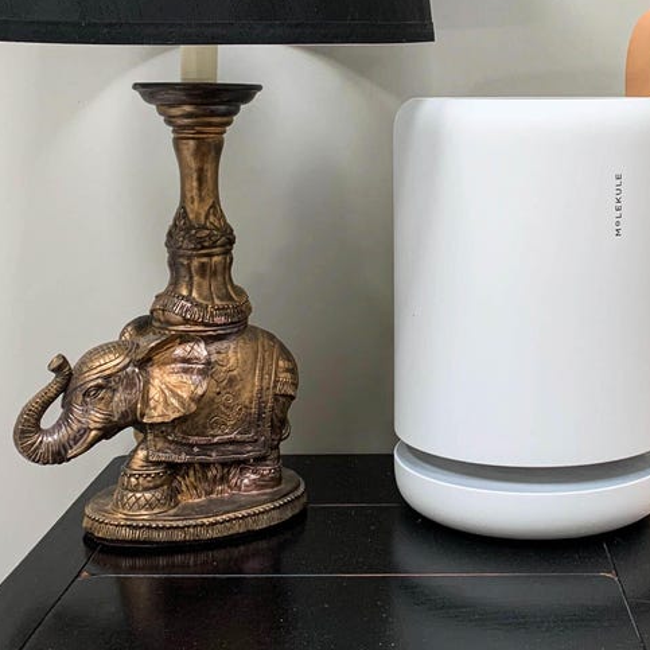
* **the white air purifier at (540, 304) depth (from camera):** 1.41m
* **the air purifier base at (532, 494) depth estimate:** 1.43m
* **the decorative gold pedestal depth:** 1.45m
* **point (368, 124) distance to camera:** 1.67m
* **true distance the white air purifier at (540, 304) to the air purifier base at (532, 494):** 0.14m
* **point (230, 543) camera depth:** 1.46m
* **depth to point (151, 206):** 1.67m
